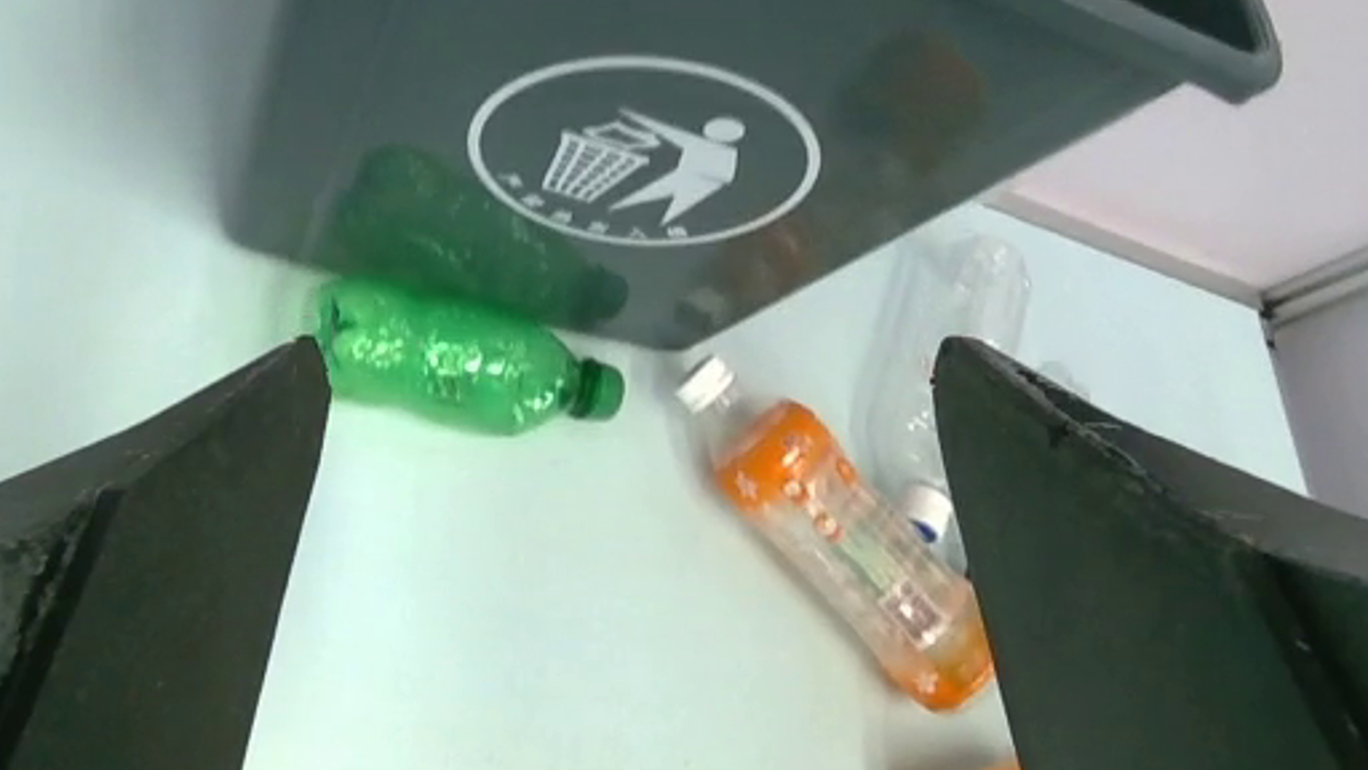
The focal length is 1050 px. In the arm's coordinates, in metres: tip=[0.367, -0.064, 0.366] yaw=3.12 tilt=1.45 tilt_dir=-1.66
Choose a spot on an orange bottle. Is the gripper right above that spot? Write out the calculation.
Orange bottle: at (786, 474)
Going straight down, the gripper lands at: (234, 696)
Gap right in the picture ≈ 0.240 m
Gap up in the picture ≈ 0.112 m
Picture right, in the arm's axes = (cos(yaw), sin(yaw)) = (cos(3.12), sin(3.12)) = (-1.000, 0.022)
Picture up, in the arm's axes = (-sin(yaw), cos(yaw)) = (-0.022, -1.000)
Move = gap right × picture right + gap up × picture up = 0.240 × (-1.000, 0.022) + 0.112 × (-0.022, -1.000) = (-0.242, -0.107) m
Goal = tip + move = (0.367, -0.064) + (-0.242, -0.107) = (0.125, -0.171) m
Length of the move = √((-0.242)² + (-0.107)²) = 0.265 m
Lined up (within 0.02 m)? 0.265 ≥ 0.02, so no
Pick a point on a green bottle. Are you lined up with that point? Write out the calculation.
Green bottle: at (479, 367)
Going straight down, the gripper lands at: (234, 696)
Gap right in the picture ≈ 0.077 m
Gap up in the picture ≈ 0.143 m
Picture right, in the arm's axes = (cos(yaw), sin(yaw)) = (cos(3.12), sin(3.12)) = (-1.000, 0.022)
Picture up, in the arm's axes = (-sin(yaw), cos(yaw)) = (-0.022, -1.000)
Move = gap right × picture right + gap up × picture up = 0.077 × (-1.000, 0.022) + 0.143 × (-0.022, -1.000) = (-0.080, -0.141) m
Goal = tip + move = (0.367, -0.064) + (-0.080, -0.141) = (0.287, -0.205) m
Length of the move = √((-0.080)² + (-0.141)²) = 0.162 m
Lined up (within 0.02 m)? 0.162 ≥ 0.02, so no
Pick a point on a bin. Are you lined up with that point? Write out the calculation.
Bin: at (615, 70)
Going straight down, the gripper lands at: (234, 696)
Gap right in the picture ≈ 0.053 m
Gap up in the picture ≈ 0.165 m
Picture right, in the arm's axes = (cos(yaw), sin(yaw)) = (cos(3.12), sin(3.12)) = (-1.000, 0.022)
Picture up, in the arm's axes = (-sin(yaw), cos(yaw)) = (-0.022, -1.000)
Move = gap right × picture right + gap up × picture up = 0.053 × (-1.000, 0.022) + 0.165 × (-0.022, -1.000) = (-0.057, -0.164) m
Goal = tip + move = (0.367, -0.064) + (-0.057, -0.164) = (0.310, -0.228) m
Length of the move = √((-0.057)² + (-0.164)²) = 0.174 m
Lined up (within 0.02 m)? 0.174 ≥ 0.02, so no
